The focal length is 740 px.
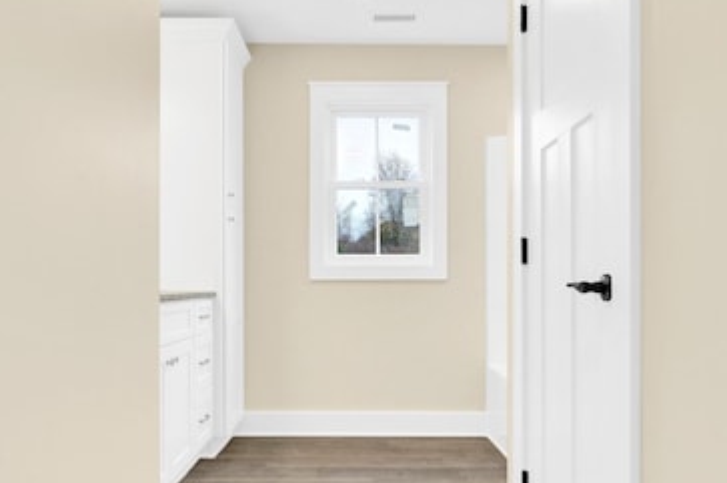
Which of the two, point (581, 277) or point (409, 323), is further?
point (409, 323)

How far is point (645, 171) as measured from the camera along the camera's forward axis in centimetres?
136

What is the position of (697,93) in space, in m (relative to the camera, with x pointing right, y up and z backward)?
(0.51, 0.23, -1.16)

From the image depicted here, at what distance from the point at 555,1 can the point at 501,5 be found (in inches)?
78.0

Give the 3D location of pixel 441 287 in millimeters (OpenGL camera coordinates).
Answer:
(470, -283, -4450)

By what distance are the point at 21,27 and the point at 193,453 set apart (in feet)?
8.23

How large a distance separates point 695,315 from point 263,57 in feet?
12.4

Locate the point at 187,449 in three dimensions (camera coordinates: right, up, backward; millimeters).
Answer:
(-754, -892, -3102)

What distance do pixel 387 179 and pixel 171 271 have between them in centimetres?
146

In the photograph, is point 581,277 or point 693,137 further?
point 581,277

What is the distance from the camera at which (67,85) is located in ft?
4.11

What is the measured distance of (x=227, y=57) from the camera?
4010 millimetres

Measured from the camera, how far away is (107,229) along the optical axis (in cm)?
144

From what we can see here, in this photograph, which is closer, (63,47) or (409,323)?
(63,47)

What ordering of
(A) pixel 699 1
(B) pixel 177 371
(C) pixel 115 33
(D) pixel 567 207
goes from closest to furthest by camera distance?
(A) pixel 699 1 → (C) pixel 115 33 → (D) pixel 567 207 → (B) pixel 177 371

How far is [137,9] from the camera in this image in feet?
5.45

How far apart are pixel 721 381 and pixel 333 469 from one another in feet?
8.58

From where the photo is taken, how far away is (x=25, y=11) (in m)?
1.10

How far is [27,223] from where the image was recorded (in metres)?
1.09

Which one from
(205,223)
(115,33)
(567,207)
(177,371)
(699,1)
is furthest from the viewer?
(205,223)

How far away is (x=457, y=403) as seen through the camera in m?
4.36

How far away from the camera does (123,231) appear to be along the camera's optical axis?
1537 mm

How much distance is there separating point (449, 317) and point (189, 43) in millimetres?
2116
